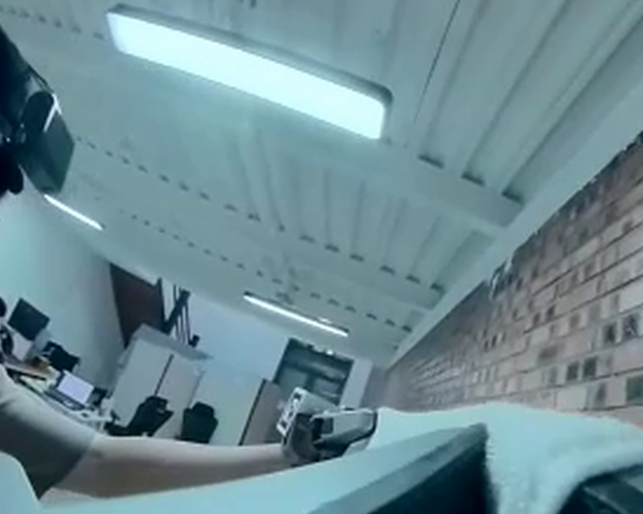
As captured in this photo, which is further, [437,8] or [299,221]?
[299,221]

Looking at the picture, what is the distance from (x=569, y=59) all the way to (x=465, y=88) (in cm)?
43.7

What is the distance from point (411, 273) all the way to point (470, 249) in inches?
30.72

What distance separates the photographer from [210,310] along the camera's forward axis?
23.219 feet

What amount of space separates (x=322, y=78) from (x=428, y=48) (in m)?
0.487

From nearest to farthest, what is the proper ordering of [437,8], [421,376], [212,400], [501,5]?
[501,5] < [437,8] < [421,376] < [212,400]

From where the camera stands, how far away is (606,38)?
0.774 meters

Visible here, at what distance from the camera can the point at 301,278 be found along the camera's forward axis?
429.9 centimetres

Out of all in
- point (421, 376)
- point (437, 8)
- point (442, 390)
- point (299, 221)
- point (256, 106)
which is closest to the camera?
point (437, 8)

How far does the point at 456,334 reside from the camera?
1709 millimetres

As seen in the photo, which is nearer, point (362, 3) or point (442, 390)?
point (362, 3)

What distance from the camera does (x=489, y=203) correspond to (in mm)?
1634

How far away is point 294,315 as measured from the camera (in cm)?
400.9

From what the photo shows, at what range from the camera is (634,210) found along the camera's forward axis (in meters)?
0.529

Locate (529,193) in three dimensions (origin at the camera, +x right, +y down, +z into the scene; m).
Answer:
(1.015, -0.333, 1.553)

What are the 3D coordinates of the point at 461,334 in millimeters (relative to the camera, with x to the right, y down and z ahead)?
(652, 389, 1621)

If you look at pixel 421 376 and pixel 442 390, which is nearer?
pixel 442 390

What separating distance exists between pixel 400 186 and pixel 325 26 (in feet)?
2.597

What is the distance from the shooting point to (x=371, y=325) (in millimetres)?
4507

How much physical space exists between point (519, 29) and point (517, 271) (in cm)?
88.1

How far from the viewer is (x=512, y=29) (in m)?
0.959

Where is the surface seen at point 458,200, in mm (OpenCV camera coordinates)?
(657, -285, 1657)

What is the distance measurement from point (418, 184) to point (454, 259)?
0.985 m
